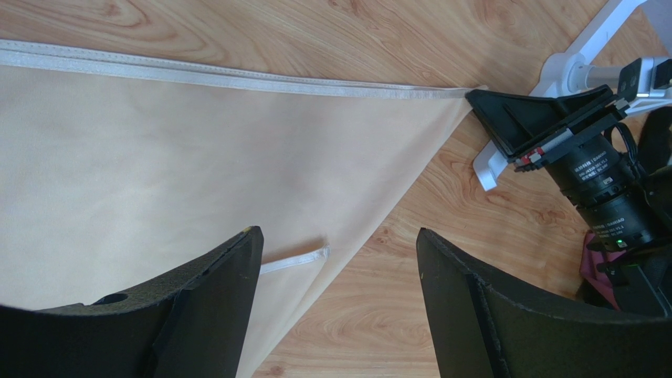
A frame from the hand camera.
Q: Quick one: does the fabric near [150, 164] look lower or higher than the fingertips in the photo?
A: Higher
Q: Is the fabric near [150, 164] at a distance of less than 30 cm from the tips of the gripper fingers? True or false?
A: True
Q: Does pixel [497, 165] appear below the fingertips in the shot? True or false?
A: False
